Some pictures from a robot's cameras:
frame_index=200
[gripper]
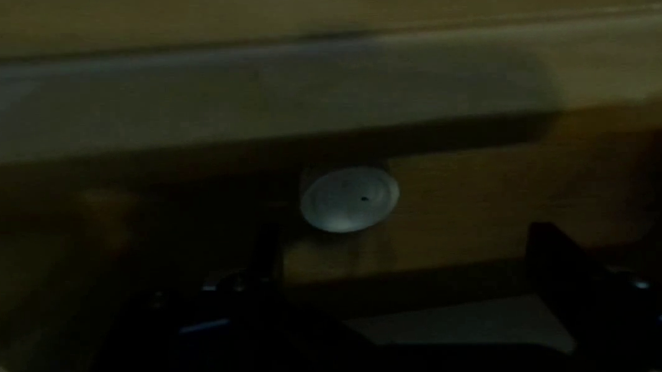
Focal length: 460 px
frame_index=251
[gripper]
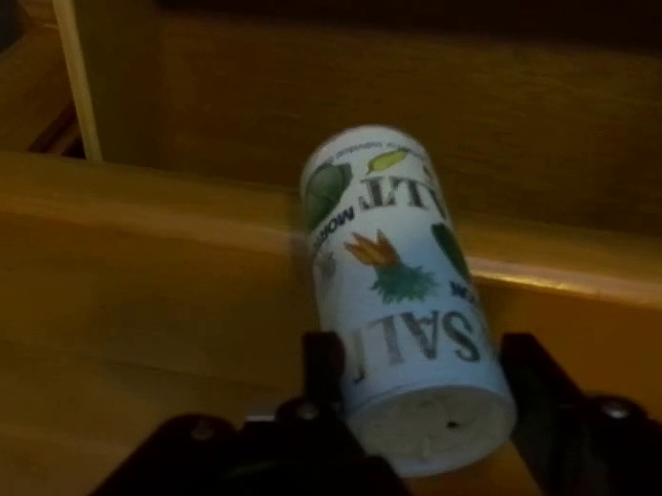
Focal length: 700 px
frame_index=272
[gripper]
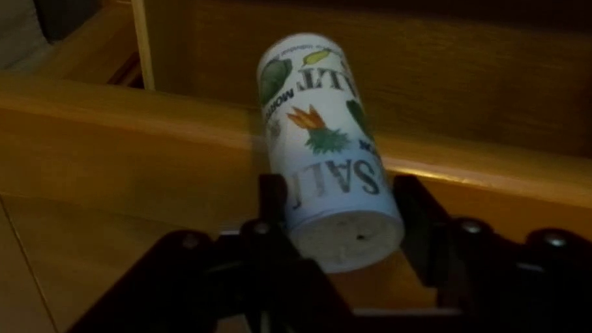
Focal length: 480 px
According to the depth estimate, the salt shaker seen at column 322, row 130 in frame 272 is 6.7 inches from the camera.
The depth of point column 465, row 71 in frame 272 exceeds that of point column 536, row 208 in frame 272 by 8.7 inches.
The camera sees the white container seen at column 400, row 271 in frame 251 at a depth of 6.3 inches.
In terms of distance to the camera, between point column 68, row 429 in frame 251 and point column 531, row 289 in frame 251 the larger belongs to point column 68, row 429 in frame 251.
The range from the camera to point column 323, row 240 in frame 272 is 6.3 inches.
